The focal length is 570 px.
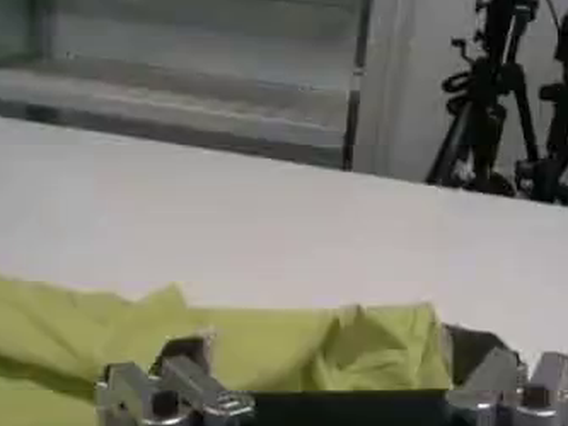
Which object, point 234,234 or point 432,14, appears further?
point 432,14

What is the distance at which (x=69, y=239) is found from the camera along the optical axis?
0.433m

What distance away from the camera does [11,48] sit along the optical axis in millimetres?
1468

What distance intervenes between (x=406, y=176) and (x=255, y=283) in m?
1.194

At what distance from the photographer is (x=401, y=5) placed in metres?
1.412

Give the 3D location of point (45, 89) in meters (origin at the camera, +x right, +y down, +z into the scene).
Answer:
(-0.498, -0.258, 1.217)

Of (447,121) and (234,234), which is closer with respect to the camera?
(234,234)

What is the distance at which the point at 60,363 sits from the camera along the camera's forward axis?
28.8cm

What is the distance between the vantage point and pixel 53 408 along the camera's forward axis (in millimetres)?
265

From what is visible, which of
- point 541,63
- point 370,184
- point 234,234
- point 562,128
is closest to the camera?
point 234,234

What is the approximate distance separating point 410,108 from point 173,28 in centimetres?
64.1

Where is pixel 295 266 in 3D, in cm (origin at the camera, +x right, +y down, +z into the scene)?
(0.9, 4.0, 41.6)

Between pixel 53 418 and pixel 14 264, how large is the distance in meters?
0.164

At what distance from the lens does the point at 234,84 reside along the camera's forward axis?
4.629 ft

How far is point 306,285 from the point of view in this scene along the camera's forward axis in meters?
0.392

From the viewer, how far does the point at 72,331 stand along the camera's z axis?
0.311m

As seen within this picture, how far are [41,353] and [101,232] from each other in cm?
16.5

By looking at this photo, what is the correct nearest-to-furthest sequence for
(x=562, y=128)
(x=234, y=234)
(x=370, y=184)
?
1. (x=234, y=234)
2. (x=370, y=184)
3. (x=562, y=128)

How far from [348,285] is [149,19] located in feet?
4.159

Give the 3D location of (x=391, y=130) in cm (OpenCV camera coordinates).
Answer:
(28.8, -22.0, 149.7)

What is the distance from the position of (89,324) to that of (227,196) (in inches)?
9.22

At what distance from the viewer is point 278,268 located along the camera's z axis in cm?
41.1
